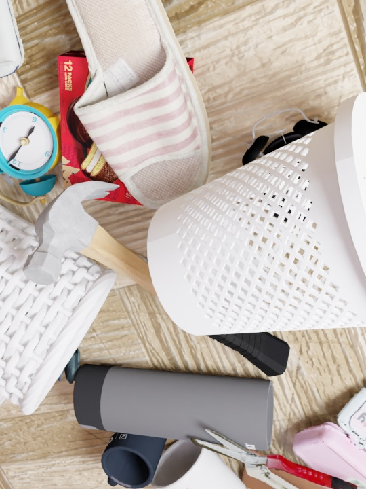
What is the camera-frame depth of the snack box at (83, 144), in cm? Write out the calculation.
Opposite edges: (59, 54), (113, 202)
Actual size across the view ≈ 16.7 cm
Size in the image = √((113 − 59)² + (202 − 54)²) = 158 px
Focal length ≈ 620 px
Distance = focal length × actual size / size in the image = 620 × 16.7 / 158 = 65.5 cm
